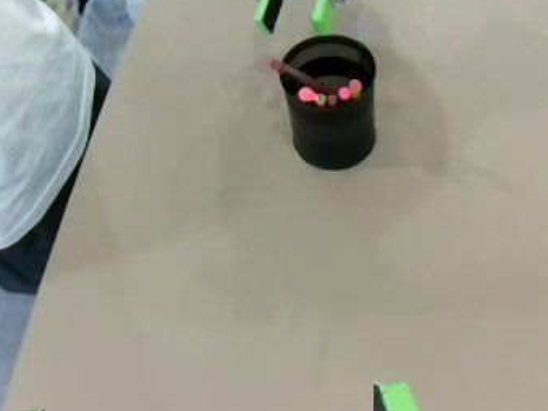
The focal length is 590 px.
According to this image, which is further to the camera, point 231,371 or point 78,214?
point 78,214

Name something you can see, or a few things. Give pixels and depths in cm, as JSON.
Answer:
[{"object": "pen holder", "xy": [335, 117], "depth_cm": 49.0}]

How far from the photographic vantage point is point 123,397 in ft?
1.597

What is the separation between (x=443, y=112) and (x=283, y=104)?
166 millimetres

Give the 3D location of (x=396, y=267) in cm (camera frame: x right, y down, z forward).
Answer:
(10.9, 5.4, 51.1)

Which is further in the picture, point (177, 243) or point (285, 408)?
point (177, 243)

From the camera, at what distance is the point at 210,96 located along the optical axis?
2.059 feet

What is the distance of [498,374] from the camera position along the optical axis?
0.455 meters

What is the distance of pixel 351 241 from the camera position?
1.734ft

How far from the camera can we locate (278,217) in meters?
0.550

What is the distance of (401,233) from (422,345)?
10.4cm

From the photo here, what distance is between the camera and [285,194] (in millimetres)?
560

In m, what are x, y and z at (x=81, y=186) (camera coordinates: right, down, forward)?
(-0.202, -0.021, 0.595)

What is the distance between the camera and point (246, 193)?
56.6 cm

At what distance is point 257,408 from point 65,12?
5.511 feet

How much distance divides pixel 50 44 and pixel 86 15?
1.303 m

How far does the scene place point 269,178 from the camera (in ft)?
1.870

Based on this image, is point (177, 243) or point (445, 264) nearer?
point (445, 264)
